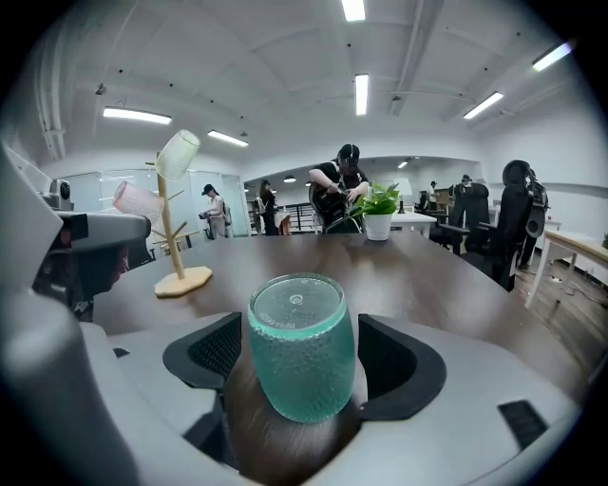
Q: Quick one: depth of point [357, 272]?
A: approx. 11.8 in
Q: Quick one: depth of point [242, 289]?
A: approx. 10.9 in
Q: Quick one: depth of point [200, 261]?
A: approx. 19.3 in
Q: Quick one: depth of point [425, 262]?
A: approx. 11.5 in
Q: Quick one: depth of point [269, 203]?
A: approx. 118.5 in
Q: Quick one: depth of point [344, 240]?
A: approx. 22.2 in
